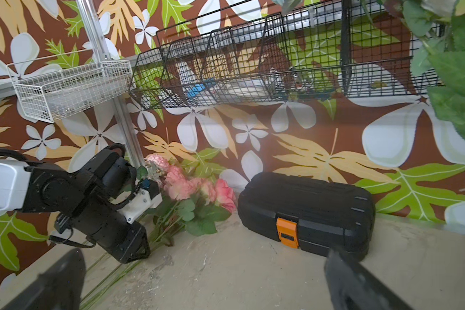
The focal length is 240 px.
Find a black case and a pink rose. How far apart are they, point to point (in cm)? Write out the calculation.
Black case: at (330, 209), depth ≈ 44.0 cm
Pink rose: at (153, 157), depth ≈ 73.2 cm
Difference in the image plane ≈ 38.6 cm
Depth difference = 73.2 - 44.0 = 29.2 cm
Total distance = √(difference in the image plane² + depth difference²) = √(38.6² + 29.2²) = 48.4 cm
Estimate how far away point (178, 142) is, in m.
0.80
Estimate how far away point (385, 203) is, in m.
0.51
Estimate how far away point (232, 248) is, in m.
0.50
